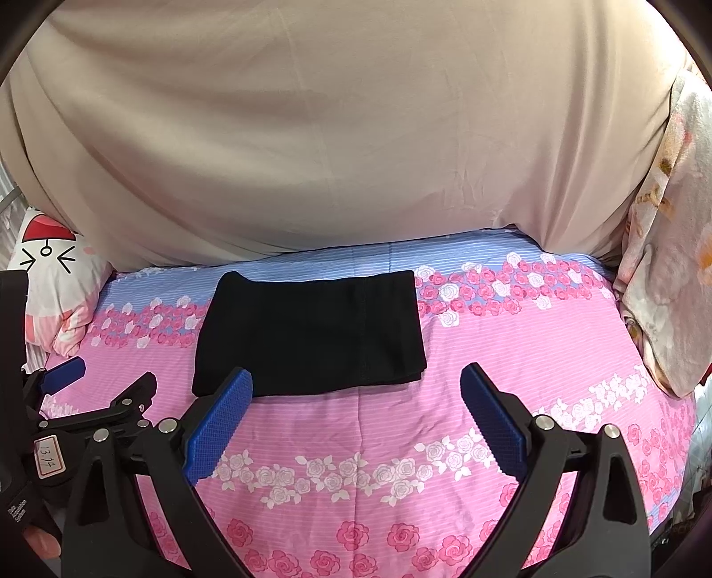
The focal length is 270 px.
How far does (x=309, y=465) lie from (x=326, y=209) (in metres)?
0.339

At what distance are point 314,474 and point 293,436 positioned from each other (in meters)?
0.056

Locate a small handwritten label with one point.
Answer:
(47, 462)

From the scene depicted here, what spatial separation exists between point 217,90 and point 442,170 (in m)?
0.306

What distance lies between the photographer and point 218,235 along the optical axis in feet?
1.491

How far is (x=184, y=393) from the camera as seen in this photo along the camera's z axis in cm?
34.2

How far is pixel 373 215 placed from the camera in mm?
397

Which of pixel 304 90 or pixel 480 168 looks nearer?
pixel 304 90

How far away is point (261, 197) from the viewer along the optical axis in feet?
1.150

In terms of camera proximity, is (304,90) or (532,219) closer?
(304,90)

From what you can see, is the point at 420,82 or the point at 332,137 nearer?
the point at 420,82

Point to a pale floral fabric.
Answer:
(667, 266)

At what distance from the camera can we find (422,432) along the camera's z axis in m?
0.287

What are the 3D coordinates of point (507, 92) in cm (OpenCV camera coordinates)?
(19.2, -24.7, 23.7)

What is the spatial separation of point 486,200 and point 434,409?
0.325 metres

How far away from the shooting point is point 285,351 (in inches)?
14.79

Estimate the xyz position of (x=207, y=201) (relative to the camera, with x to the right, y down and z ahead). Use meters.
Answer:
(-0.220, -0.131, 0.353)

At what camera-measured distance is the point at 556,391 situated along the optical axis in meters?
0.286

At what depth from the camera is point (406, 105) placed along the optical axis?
0.850 feet
